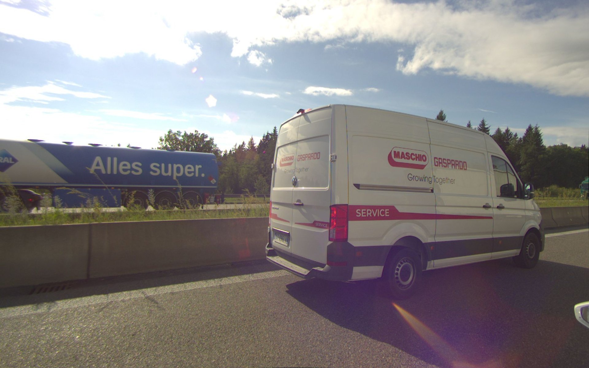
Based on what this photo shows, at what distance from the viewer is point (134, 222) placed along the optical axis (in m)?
5.42

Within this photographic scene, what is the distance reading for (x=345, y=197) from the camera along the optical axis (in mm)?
3616

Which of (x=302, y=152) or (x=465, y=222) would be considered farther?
(x=465, y=222)

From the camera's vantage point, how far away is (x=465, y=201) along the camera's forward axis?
4.90 m

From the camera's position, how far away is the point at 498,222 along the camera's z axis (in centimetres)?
538

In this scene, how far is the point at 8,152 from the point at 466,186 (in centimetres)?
1712

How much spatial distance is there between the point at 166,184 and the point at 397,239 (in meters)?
14.3

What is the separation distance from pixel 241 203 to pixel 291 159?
0.75 m

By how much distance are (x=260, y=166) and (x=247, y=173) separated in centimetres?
29

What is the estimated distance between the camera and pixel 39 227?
4.72m

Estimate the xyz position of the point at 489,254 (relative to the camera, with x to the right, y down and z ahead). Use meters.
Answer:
(3.35, 1.15, 5.26)

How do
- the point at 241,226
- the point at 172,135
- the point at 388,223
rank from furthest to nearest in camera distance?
the point at 172,135
the point at 388,223
the point at 241,226

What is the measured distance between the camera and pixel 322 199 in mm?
3469

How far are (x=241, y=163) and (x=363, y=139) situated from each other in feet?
5.17

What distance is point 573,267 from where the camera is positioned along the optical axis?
5885mm

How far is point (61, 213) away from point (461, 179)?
6781 mm

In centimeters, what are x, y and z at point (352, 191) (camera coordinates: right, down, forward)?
(69, 6, 370)

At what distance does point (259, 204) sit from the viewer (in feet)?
10.6

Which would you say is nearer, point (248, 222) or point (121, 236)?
point (248, 222)

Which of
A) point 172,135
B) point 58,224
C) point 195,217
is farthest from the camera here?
point 172,135

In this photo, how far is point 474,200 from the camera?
16.5 ft

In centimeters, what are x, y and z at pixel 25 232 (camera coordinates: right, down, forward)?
(-416, 69, 464)

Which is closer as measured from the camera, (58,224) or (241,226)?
(241,226)
